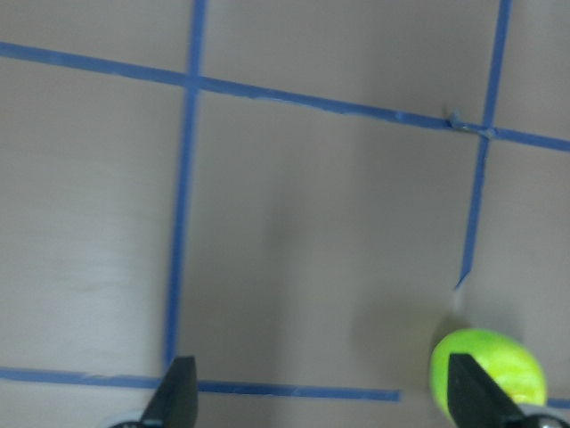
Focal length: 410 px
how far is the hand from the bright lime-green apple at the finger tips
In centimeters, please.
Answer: The gap is 24.1 centimetres.
